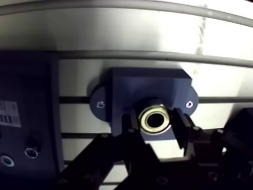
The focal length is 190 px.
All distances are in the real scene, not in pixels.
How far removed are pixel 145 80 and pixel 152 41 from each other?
3.9 cm

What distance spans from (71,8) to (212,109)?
7.77 inches

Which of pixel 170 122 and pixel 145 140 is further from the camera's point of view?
pixel 145 140

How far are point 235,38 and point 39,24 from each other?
0.667 ft

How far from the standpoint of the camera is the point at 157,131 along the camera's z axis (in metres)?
0.180

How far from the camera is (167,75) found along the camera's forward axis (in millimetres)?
178

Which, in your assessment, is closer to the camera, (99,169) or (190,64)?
(99,169)

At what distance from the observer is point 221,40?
0.604 feet

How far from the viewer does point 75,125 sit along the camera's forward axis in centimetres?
21.7

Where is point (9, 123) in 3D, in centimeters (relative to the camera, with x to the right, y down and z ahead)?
(-14.0, 3.4, 19.9)

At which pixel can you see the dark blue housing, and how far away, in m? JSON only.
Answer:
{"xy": [125, 91], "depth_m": 0.176}

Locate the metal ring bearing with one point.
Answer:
(154,118)

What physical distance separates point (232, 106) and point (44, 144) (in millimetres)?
248

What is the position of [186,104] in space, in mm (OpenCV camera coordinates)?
(68, 10, 209)

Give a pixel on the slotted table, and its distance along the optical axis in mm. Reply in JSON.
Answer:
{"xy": [109, 30], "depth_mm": 171}

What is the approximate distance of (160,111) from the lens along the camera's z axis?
17.4 centimetres

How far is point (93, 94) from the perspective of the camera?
191 mm

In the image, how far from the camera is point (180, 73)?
18.4cm

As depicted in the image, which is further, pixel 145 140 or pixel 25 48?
pixel 145 140

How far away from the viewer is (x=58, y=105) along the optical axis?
0.192m
